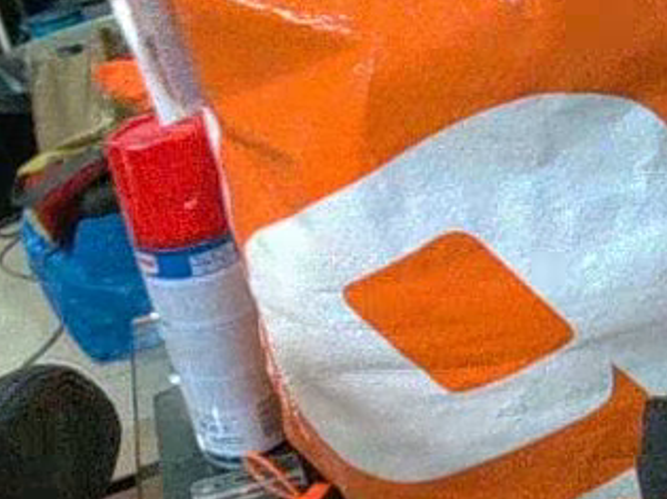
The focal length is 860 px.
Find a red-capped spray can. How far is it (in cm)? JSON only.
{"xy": [164, 172], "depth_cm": 37.5}
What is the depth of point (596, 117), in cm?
25.3
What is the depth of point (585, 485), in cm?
31.7
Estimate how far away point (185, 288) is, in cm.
40.3
